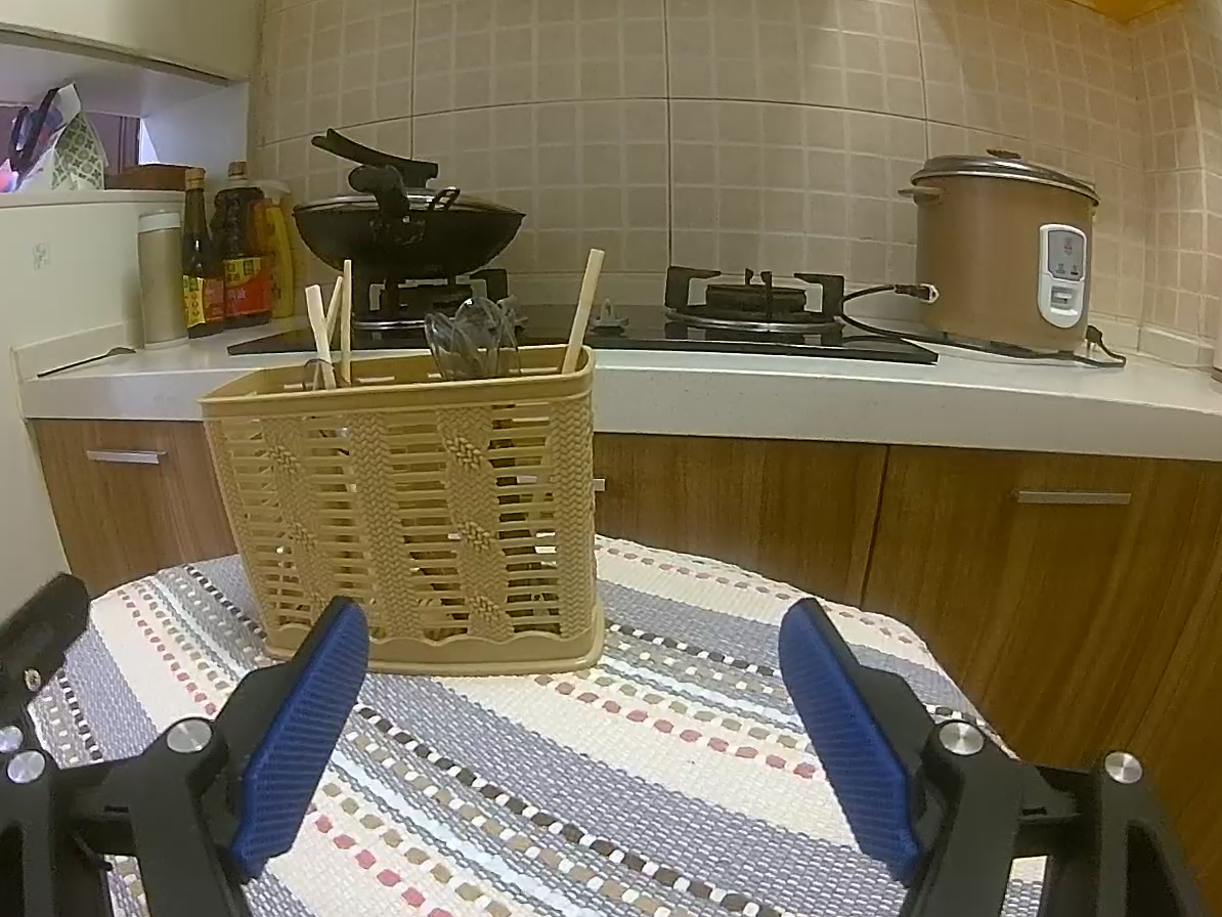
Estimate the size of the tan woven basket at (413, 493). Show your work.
Real span ≈ 16.3 cm
Edge pixels: (395, 356), (413, 672)
Apparent span = sqrt((413 - 395)^2 + (672 - 356)^2) = 317 px
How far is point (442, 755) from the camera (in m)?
0.242
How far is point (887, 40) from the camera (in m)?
0.818
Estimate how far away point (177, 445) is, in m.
0.574
